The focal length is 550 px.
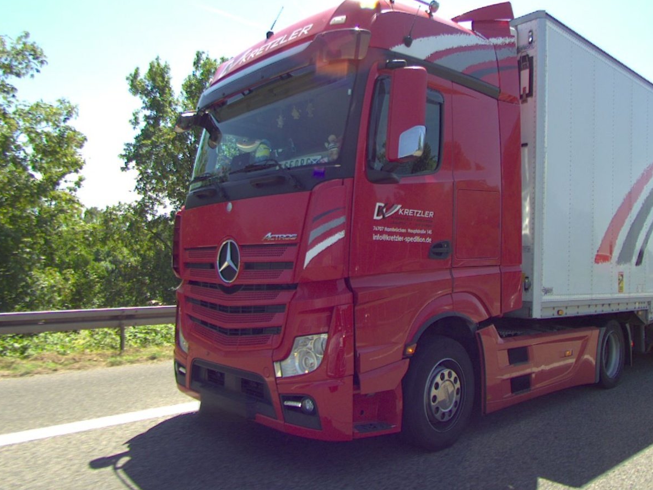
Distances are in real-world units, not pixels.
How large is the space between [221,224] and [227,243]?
0.84 feet

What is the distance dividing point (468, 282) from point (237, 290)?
2213 mm

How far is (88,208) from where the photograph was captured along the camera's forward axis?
15292 mm

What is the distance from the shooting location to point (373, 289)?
4.16 meters

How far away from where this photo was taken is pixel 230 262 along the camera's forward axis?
5.55m

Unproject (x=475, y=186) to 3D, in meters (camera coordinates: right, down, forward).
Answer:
(1.31, -0.49, 4.90)

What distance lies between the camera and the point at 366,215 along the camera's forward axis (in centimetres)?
413

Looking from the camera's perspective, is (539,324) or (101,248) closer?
(539,324)

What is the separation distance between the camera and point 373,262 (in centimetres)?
412

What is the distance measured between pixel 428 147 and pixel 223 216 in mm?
2484

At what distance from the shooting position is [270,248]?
5059mm

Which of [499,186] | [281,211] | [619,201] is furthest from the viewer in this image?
[619,201]

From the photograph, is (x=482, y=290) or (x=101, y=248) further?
(x=101, y=248)

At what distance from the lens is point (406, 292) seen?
4.24m

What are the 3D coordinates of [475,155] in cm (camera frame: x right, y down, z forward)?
(131, -75, 491)

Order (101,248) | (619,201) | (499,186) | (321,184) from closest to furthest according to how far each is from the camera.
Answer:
(321,184) < (499,186) < (619,201) < (101,248)

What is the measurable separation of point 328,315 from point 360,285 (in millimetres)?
361

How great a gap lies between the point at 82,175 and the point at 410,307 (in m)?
17.1

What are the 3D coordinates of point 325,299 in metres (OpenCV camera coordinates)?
(-0.01, 0.43, 4.43)

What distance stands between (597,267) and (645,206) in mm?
1718

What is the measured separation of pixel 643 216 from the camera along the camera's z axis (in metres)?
7.47

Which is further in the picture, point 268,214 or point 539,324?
point 539,324

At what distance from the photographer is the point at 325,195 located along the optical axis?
451cm
